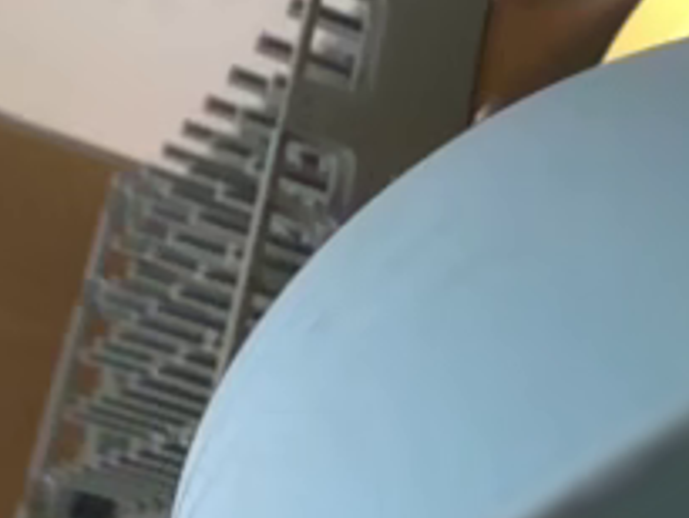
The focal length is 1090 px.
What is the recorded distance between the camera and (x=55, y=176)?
3.866 ft

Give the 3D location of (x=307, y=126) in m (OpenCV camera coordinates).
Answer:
(-0.021, -0.068, 0.571)

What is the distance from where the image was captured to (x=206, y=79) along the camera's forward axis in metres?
0.99

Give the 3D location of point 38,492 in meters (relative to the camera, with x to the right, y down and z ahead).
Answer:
(-0.267, 0.205, 0.921)

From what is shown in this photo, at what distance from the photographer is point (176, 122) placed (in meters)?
1.09

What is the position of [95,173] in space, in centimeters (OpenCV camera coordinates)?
(-27.9, -9.6, 119.8)

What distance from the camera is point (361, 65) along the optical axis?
0.59 m

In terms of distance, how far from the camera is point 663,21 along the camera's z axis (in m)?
0.44

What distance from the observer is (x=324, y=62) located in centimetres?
58.4

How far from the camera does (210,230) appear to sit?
0.70 m

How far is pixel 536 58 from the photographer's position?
21.90 inches

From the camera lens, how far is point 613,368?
0.213 feet
